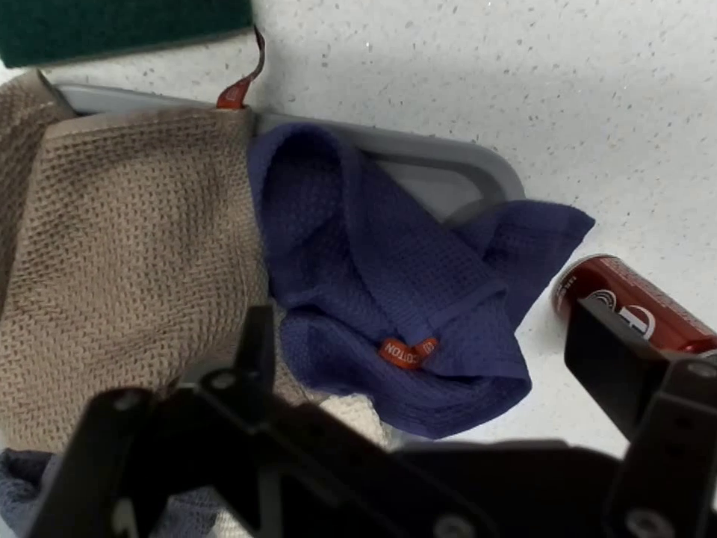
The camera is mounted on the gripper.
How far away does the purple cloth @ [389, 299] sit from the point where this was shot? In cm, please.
Approximately 29.6 cm.

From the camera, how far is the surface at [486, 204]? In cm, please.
I'd estimate 33.5 cm.

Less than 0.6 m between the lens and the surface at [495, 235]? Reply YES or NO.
YES

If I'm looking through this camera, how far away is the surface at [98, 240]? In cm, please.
About 25.8 cm.

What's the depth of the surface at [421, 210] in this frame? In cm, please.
The surface at [421, 210] sits about 31.8 cm away.

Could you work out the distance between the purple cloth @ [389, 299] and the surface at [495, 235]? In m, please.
Estimated: 0.089 m.

